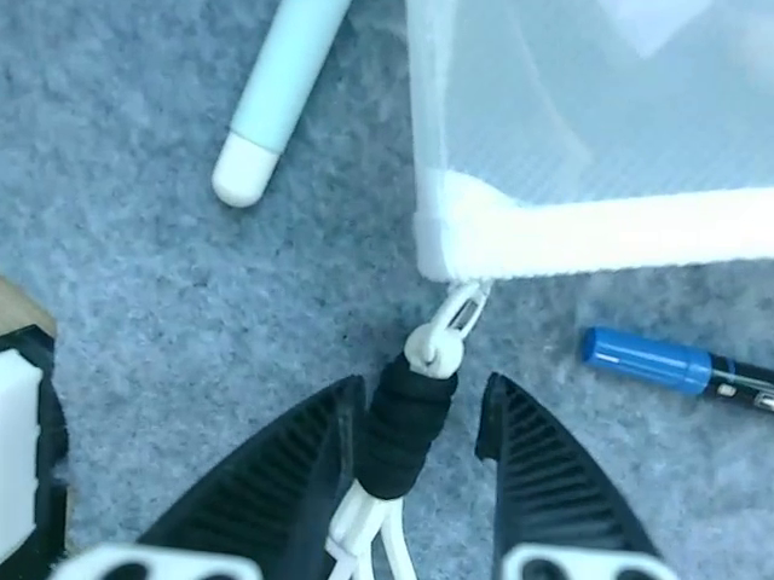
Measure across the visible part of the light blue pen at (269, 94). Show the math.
True span ≈ 1.2 cm
Edge pixels: (247, 84), (303, 109)
Apparent span = √((303 - 247)² + (109 - 84)²) = 61 px
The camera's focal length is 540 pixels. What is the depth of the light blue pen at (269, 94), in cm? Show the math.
Depth = focal length · true span / apparent span = 540 · 1.2 / 61 = 10.6 cm
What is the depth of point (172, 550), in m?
0.075
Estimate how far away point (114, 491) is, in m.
0.147
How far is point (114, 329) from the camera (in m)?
0.137
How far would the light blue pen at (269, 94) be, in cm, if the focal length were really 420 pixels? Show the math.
Depth = focal length · true span / apparent span = 420 · 1.2 / 61 = 8.3 cm
